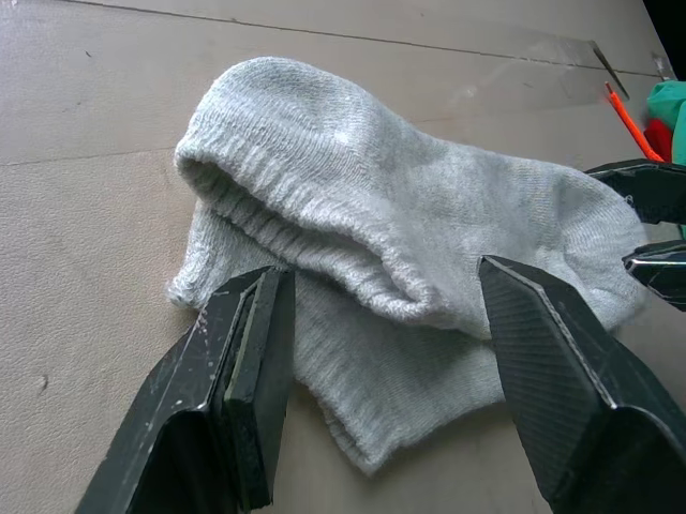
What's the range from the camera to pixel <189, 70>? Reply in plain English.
I'd say 11.7 centimetres.
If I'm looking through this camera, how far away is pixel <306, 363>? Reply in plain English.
I'd estimate 10.1 centimetres.
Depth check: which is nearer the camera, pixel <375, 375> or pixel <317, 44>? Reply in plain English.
Pixel <375, 375> sits closer.
